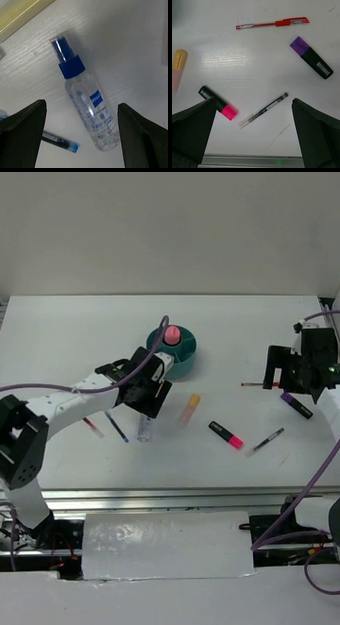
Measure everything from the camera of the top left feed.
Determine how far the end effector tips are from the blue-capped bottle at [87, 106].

approximately 35mm

